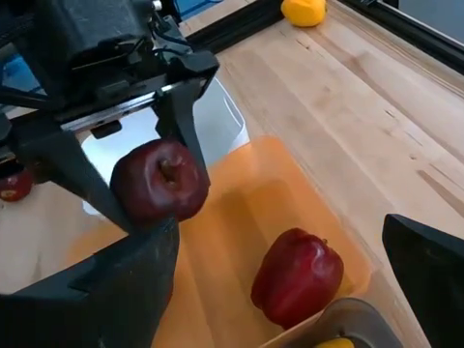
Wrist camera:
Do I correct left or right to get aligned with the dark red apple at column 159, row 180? left
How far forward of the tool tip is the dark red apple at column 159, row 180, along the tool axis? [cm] 9
